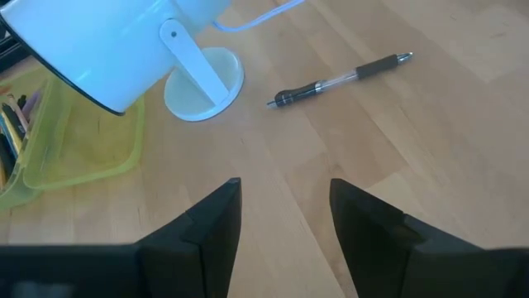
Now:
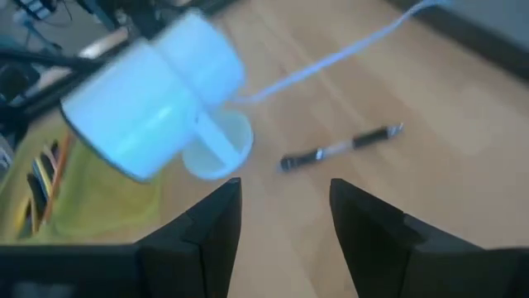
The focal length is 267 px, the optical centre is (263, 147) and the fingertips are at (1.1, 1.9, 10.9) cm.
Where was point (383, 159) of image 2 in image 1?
[391, 91]
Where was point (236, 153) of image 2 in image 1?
[225, 89]
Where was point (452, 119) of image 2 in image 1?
[470, 44]
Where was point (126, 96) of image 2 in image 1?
[84, 2]
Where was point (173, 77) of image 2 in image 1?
out of view
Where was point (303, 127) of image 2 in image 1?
[300, 62]
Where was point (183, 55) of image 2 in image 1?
out of view
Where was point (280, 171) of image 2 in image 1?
[274, 109]
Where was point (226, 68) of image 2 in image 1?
out of view
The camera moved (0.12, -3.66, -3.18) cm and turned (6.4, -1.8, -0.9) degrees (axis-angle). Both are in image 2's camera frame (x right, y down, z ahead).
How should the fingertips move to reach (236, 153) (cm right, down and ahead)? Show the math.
Same point in image 1: (225, 89)
Lens distortion: small
With the camera's turn undone = (225, 89) rotated by (-6.4, 1.8, 0.9) degrees = (235, 119)
Shift in y = 119 - 153 = -34 px
Pixels from centre = 119 - 147 = -28 px
Depth = (focal length · move down - pixels from centre · move ahead) / shift = (267 · (-3.66) - (-28) · (-3.18)) / (-34) = (-977.22 - 89.04) / (-34) = -1066.26 / (-34) = 31.4 cm
Right of the camera = (x - centre x) · depth / focal length = (236 - 263) · 31.4 / 267 = -3.2 cm
Down from the camera = (y - centre y) · depth / focal length = (153 - 147) · 31.4 / 267 = 0.7 cm
Offset = (right, down, depth) - fingertips = (-3.2, 0.7, 31.4) - (1.1, 1.9, 10.9) = (-4.3, -1.2, 20.5) cm
Between the fingers? no
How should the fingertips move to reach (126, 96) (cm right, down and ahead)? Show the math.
Same point in image 1: (84, 2)
Lens distortion: small
With the camera's turn undone = (84, 2) rotated by (-6.4, 1.8, 0.9) degrees = (107, 38)
Shift in y = 38 - 96 = -58 px
Pixels from centre = 38 - 147 = -109 px
Depth = (focal length · move down - pixels from centre · move ahead) / shift = (267 · (-3.66) - (-109) · (-3.18)) / (-58) = (-977.22 - 346.62) / (-58) = -1323.84 / (-58) = 22.8 cm
Right of the camera = (x - centre x) · depth / focal length = (126 - 263) · 22.8 / 267 = -11.7 cm
Down from the camera = (y - centre y) · depth / focal length = (96 - 147) · 22.8 / 267 = -4.4 cm
Offset = (right, down, depth) - fingertips = (-11.7, -4.4, 22.8) - (1.1, 1.9, 10.9) = (-12.8, -6.3, 11.9) cm
Between the fingers? no
